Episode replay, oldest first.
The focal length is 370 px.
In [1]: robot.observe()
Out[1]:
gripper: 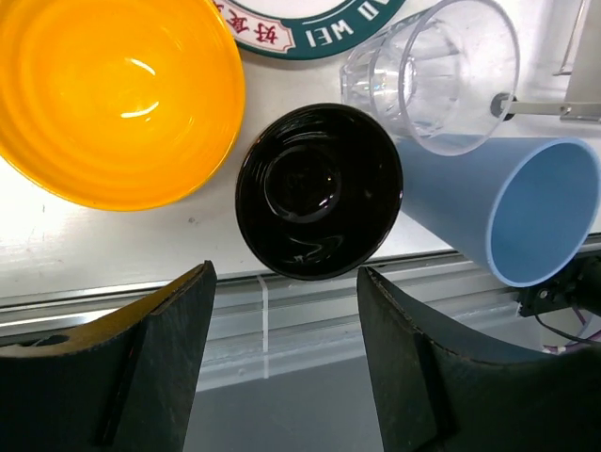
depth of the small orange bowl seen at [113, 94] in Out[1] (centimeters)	20.9
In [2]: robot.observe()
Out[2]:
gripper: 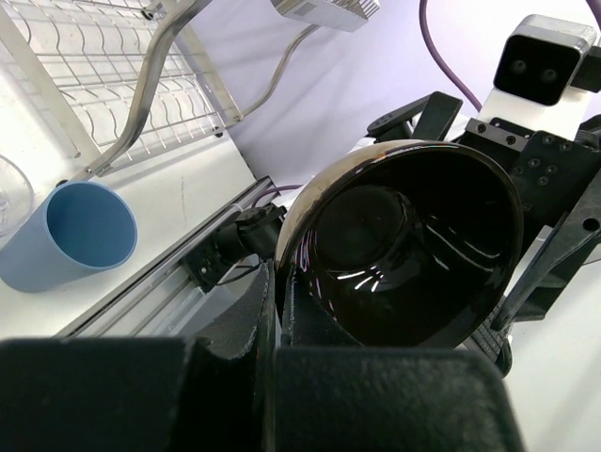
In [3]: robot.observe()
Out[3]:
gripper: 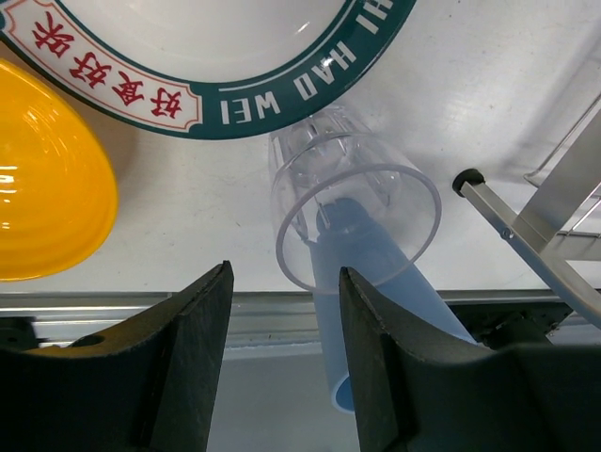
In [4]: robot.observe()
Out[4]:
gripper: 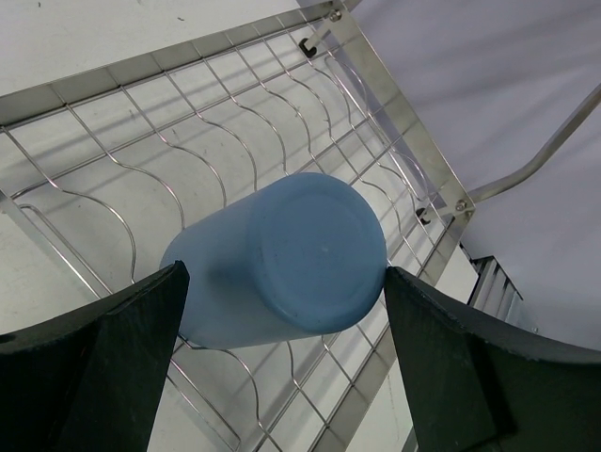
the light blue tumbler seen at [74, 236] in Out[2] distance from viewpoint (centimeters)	40.0
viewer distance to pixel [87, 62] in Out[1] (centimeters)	19.6
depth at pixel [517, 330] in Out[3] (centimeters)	43.3
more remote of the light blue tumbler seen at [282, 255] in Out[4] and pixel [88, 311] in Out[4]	light blue tumbler seen at [282, 255] in Out[4]
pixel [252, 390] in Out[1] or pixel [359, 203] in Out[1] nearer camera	pixel [359, 203] in Out[1]
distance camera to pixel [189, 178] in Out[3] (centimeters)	23.7
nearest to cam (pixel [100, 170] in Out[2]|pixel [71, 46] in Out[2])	pixel [100, 170] in Out[2]
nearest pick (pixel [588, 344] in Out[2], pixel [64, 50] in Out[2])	pixel [64, 50] in Out[2]
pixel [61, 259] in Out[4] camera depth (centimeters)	24.2
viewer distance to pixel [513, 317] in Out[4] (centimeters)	55.5
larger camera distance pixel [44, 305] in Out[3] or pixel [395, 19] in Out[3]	pixel [44, 305] in Out[3]
